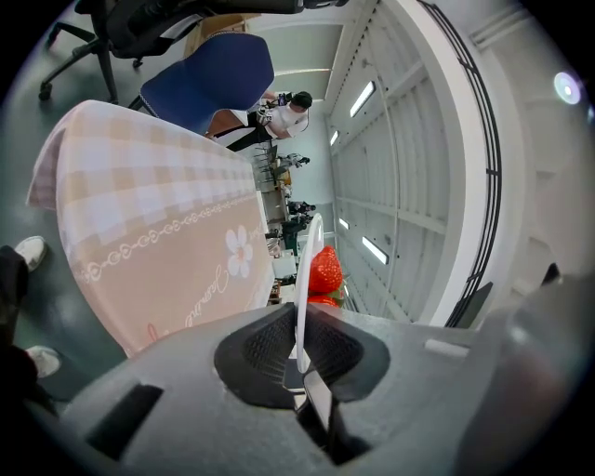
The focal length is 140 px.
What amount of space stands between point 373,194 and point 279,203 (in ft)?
7.776

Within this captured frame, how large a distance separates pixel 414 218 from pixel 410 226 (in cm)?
30.8

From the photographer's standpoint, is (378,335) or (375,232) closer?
(378,335)

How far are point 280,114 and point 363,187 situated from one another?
10.105 ft

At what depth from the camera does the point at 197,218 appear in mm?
260

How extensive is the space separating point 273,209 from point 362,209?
258.7cm

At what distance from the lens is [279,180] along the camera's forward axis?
13.403 ft

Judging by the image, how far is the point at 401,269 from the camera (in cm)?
238.9

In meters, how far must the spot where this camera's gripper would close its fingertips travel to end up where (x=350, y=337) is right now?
0.054

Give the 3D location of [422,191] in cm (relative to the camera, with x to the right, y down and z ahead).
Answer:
(183.7, -65.2, 161.0)

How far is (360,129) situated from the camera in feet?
9.413

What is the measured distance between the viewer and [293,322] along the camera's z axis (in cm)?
9.8

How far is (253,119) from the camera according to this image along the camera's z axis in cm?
141.3

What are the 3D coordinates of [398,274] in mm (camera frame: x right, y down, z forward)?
(2088, 824, 2490)

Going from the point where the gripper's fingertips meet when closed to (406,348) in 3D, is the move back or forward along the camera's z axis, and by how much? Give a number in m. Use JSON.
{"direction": "back", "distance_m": 0.068}

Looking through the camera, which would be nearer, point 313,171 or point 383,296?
point 383,296

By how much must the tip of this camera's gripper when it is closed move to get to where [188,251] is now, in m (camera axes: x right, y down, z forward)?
(-0.216, -0.022, 0.115)

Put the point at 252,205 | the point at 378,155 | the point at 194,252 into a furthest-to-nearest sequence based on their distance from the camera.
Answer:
the point at 378,155, the point at 252,205, the point at 194,252

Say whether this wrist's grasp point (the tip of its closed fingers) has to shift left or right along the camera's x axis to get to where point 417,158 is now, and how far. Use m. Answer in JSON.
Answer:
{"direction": "right", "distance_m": 1.758}

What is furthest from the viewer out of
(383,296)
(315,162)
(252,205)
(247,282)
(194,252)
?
(315,162)

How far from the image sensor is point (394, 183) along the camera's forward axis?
229.5 centimetres

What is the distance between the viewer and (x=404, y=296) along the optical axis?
2.276 metres

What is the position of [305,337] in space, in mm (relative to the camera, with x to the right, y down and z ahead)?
(6, 78, 93)

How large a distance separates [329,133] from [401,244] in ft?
14.972

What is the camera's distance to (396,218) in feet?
7.273

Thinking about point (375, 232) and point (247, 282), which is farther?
point (375, 232)

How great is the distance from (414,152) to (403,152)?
0.267 m
